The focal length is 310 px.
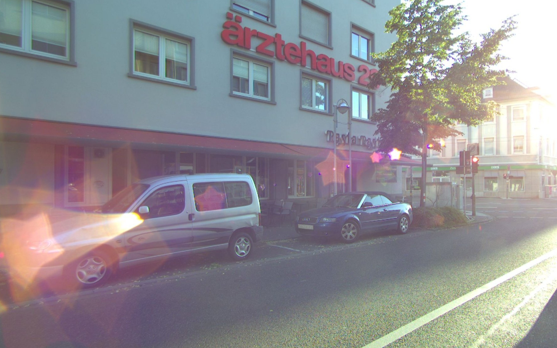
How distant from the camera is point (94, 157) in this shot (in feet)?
29.5

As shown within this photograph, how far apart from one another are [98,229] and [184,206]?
1.40 m

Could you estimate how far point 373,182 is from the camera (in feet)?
54.4

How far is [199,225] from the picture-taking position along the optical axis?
5.81 m

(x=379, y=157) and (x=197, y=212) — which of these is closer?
(x=197, y=212)

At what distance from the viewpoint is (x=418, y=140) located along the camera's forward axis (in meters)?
13.7

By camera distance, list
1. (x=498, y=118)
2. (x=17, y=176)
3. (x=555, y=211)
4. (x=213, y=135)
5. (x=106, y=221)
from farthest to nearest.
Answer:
(x=498, y=118) → (x=555, y=211) → (x=213, y=135) → (x=17, y=176) → (x=106, y=221)

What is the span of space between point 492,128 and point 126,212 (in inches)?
1689

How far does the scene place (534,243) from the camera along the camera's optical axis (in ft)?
24.7

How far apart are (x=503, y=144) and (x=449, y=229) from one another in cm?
3372

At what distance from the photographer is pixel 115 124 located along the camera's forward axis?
9.17 meters

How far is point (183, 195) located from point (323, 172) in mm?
9287

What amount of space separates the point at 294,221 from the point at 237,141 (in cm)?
377

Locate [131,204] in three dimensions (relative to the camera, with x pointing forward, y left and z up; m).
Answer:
(5.15, 2.43, -0.49)

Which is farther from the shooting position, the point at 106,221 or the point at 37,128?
the point at 37,128

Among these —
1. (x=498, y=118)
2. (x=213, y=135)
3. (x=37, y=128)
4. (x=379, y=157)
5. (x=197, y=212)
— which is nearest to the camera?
(x=197, y=212)

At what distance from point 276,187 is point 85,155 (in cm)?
656

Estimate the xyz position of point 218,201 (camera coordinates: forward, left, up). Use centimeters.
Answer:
(633, 121, -55)

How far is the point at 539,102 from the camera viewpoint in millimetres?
36224

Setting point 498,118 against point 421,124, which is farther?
point 498,118

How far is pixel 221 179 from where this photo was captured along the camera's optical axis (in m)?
6.25

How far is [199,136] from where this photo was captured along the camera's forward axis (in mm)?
10106

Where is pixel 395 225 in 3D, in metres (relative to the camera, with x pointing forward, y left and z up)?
(9.72, -3.76, -1.59)
